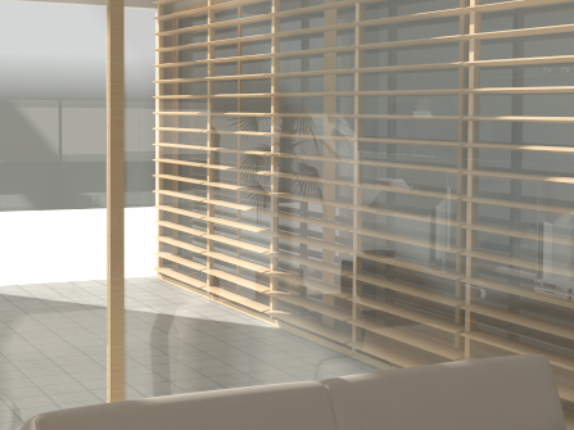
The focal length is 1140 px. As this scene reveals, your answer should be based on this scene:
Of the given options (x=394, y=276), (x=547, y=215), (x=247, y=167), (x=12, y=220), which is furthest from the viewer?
(x=547, y=215)

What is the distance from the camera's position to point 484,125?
470cm

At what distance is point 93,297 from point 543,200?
198 centimetres

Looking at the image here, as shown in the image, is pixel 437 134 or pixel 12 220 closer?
pixel 12 220

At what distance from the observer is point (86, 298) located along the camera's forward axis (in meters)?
4.09

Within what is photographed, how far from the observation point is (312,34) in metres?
4.34

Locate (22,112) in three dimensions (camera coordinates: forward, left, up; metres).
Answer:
(3.94, 0.89, 0.35)

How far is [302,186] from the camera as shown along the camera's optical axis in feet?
14.3

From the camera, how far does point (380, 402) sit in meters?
3.62

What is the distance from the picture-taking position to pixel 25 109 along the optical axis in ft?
12.9

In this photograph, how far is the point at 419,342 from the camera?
465cm

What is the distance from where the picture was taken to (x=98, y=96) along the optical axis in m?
4.04

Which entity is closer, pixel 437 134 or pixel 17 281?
pixel 17 281

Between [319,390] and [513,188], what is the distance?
1.63 m

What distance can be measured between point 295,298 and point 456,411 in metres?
0.92

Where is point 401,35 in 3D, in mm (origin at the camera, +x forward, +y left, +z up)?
(4499, -455, 717)

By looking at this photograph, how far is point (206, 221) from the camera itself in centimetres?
422

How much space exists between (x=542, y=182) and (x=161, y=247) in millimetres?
1718

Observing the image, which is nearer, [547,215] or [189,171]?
[189,171]

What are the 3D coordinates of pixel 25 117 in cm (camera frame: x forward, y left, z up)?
(394, 88, 33)

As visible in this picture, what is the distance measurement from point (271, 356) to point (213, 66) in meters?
1.12

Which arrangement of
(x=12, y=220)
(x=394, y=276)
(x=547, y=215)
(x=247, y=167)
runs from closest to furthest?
(x=12, y=220)
(x=247, y=167)
(x=394, y=276)
(x=547, y=215)

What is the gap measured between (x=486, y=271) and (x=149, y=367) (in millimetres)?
1484
